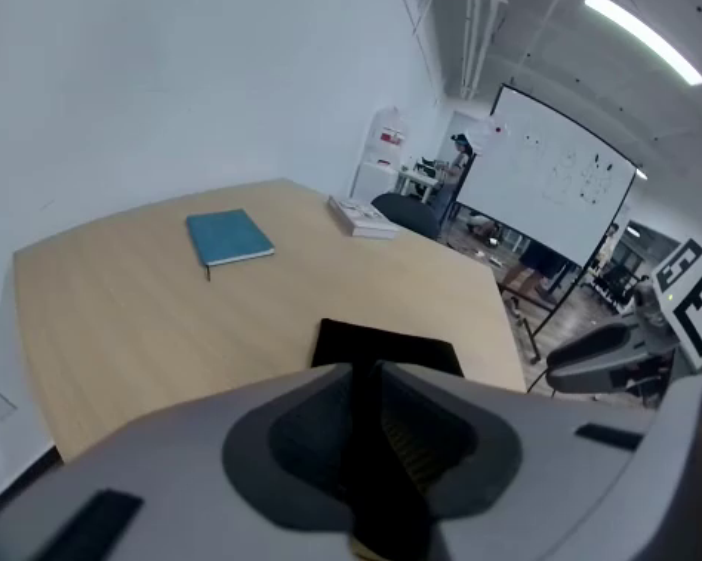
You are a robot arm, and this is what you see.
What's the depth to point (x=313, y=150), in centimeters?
The z-distance from the camera to point (x=313, y=150) is 104.0 centimeters.
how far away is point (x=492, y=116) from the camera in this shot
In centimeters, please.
The z-distance from the camera to point (x=492, y=116) is 102.5 centimeters.
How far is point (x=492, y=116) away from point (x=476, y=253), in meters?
As the crow flies, point (x=492, y=116) to point (x=476, y=253) is 2.306 meters.
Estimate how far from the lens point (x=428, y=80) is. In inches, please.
In this image, the depth of point (x=428, y=80) is roughly 83.3 inches.
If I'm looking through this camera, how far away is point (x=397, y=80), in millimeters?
The estimated depth of point (x=397, y=80) from the camera is 1420 millimeters.
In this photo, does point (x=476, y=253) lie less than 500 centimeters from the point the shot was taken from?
yes
